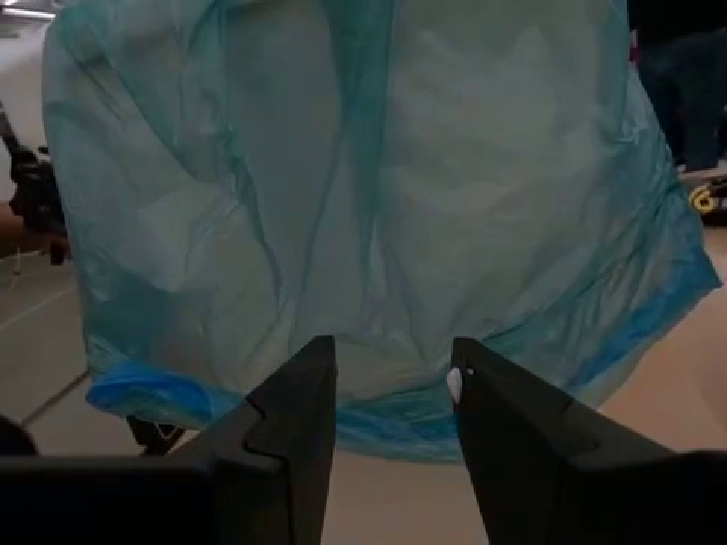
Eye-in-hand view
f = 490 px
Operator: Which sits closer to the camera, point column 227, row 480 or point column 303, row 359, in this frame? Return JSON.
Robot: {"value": "point column 227, row 480"}
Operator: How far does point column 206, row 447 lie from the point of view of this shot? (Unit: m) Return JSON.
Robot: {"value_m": 0.060}
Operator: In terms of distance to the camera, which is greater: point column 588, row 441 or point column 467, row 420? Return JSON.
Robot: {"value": "point column 467, row 420"}
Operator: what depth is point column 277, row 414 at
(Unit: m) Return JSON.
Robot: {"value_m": 0.069}
